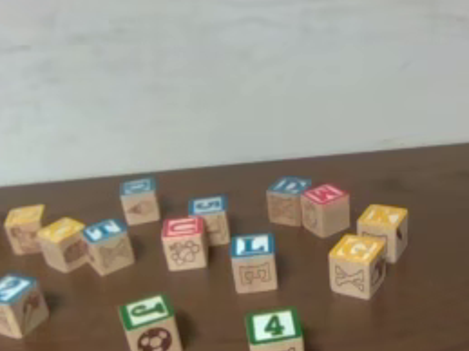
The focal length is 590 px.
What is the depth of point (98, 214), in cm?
55.2
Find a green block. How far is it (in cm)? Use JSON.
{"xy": [272, 326], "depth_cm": 33.4}
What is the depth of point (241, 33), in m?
0.554
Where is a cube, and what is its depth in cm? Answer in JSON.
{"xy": [15, 308], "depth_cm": 39.0}
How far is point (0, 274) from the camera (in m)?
0.474
